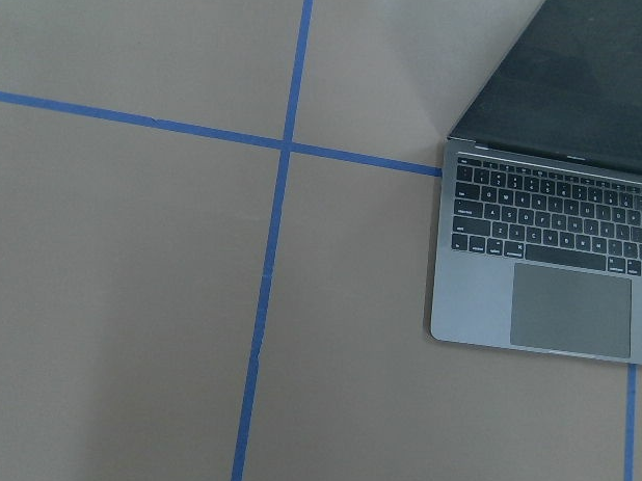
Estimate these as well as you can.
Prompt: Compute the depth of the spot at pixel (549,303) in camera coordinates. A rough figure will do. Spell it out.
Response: fifty-one centimetres

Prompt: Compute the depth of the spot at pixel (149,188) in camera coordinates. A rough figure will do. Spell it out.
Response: forty-eight centimetres

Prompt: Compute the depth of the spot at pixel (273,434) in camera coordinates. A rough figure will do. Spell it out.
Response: forty-six centimetres

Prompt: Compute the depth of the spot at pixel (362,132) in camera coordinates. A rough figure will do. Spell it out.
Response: fifty-two centimetres

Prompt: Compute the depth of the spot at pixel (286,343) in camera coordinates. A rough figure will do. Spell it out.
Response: forty-seven centimetres

